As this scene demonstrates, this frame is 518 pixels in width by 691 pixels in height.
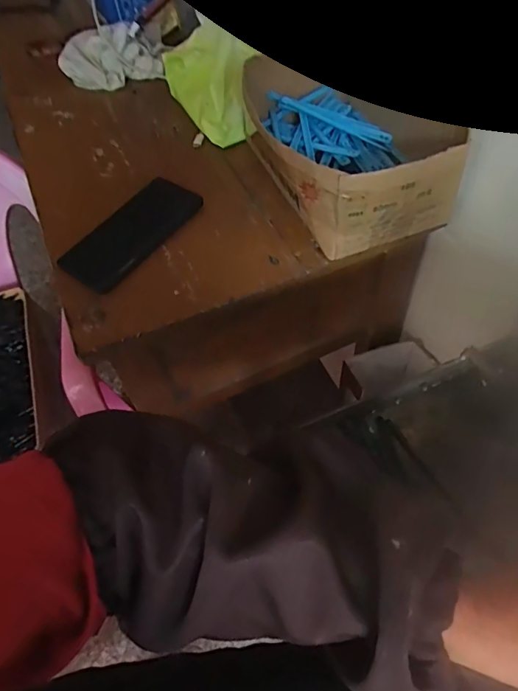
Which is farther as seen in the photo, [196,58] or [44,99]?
[44,99]

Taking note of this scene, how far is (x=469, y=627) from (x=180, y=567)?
0.418 ft

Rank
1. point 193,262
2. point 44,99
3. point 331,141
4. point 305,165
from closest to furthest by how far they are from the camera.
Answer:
point 305,165
point 193,262
point 331,141
point 44,99

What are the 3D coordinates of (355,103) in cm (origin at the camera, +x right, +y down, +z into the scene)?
(12.5, -31.2, 62.4)

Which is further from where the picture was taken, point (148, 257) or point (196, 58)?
point (196, 58)

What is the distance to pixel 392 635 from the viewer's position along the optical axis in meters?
0.193

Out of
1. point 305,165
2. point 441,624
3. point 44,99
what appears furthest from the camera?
point 44,99

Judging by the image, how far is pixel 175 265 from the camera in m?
0.512

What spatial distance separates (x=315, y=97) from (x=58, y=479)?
0.555 meters

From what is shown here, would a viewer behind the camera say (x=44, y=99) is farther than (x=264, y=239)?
Yes

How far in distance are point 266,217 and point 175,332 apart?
0.575 ft

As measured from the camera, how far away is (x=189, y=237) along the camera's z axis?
1.745 ft

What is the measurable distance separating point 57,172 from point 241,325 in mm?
303

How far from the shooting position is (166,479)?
9.11 inches

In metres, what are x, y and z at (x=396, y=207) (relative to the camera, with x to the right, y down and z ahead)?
(0.132, -0.133, 0.465)

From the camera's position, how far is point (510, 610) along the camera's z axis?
199mm

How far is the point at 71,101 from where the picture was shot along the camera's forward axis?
2.255ft

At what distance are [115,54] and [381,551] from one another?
2.434 ft

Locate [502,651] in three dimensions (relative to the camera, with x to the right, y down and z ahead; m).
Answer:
(0.099, 0.124, 0.195)

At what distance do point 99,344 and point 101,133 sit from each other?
0.336 meters

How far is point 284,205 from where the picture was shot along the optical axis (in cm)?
56.5

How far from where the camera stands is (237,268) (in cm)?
51.1

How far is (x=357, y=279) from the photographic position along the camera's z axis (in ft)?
2.114
